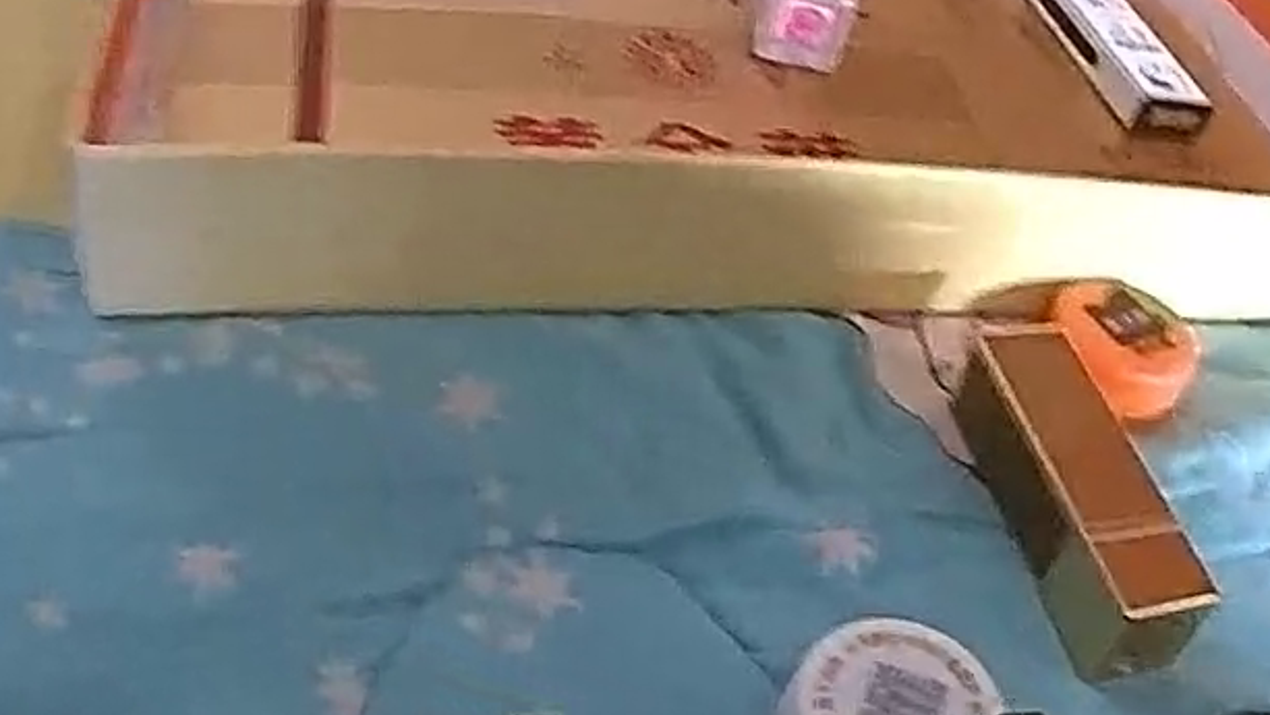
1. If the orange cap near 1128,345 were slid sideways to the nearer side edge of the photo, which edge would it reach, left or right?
right
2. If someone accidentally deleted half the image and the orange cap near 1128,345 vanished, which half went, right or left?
right
